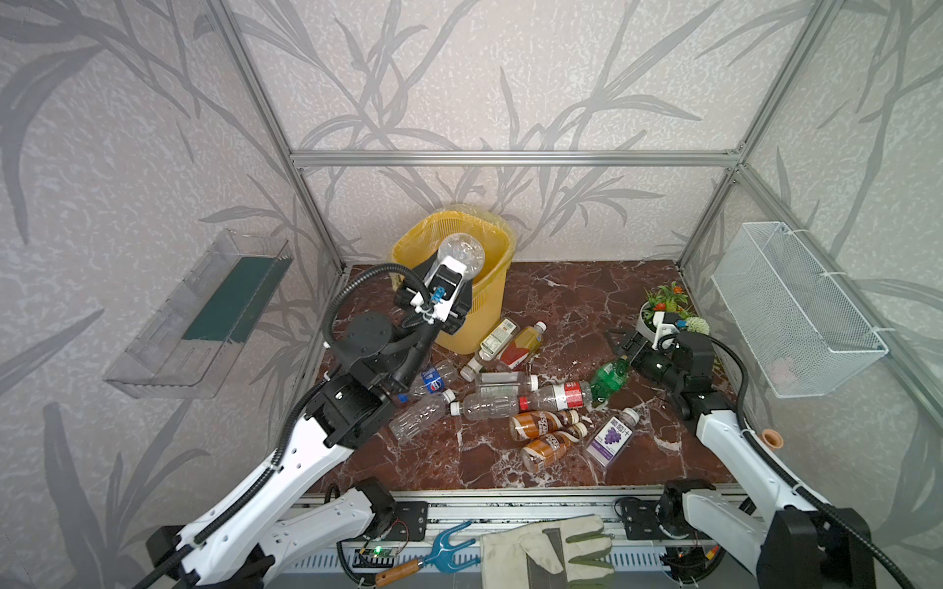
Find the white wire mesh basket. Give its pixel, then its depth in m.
(809, 332), 0.633 m
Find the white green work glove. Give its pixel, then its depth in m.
(557, 551), 0.706 m
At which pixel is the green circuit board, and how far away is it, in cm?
(384, 555), 71.7 cm
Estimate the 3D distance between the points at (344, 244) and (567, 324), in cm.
77.3
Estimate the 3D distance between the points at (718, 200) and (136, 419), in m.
1.389
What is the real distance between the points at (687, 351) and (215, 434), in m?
0.933
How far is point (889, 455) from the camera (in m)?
0.627
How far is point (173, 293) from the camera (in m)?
0.641
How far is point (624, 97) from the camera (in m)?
0.869
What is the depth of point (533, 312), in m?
1.099
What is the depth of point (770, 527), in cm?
42.5
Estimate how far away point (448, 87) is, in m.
0.846
